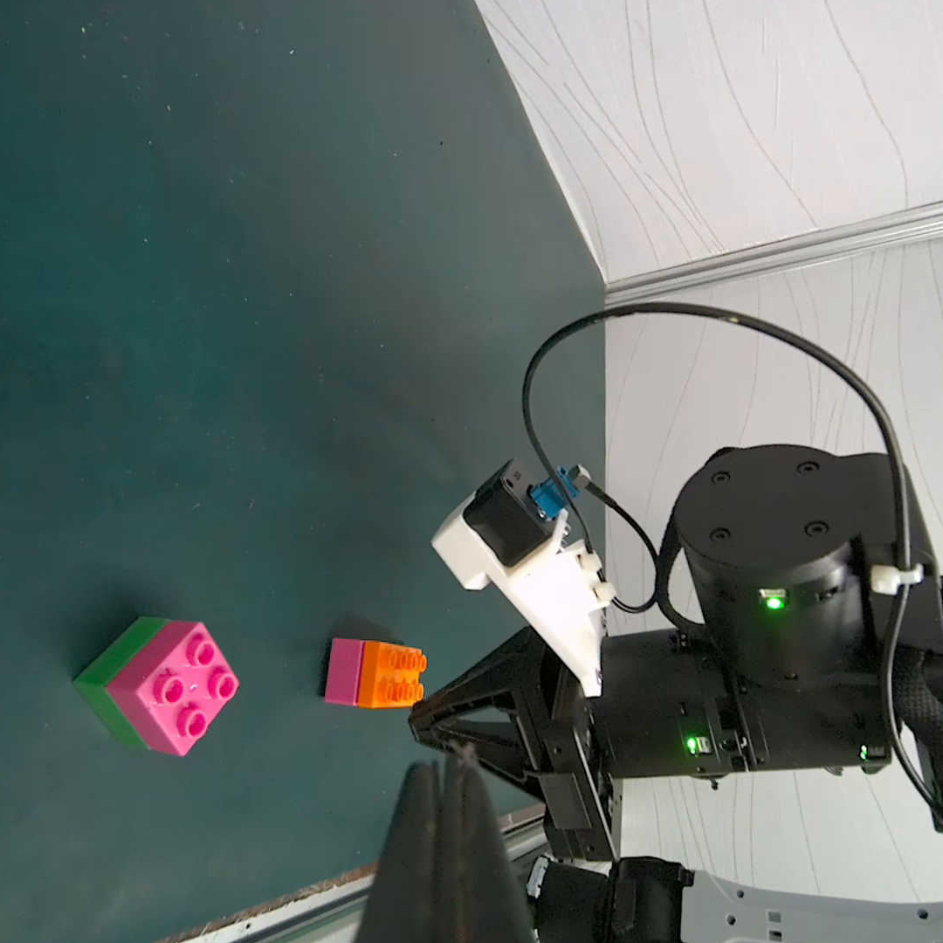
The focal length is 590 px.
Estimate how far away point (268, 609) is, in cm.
29.4
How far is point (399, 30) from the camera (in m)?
0.46
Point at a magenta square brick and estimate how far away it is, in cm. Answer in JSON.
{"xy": [175, 684], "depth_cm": 20.4}
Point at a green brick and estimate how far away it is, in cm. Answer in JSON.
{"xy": [93, 679], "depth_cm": 20.9}
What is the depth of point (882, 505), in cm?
18.2
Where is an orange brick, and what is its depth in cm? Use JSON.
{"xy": [390, 669], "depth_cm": 33.2}
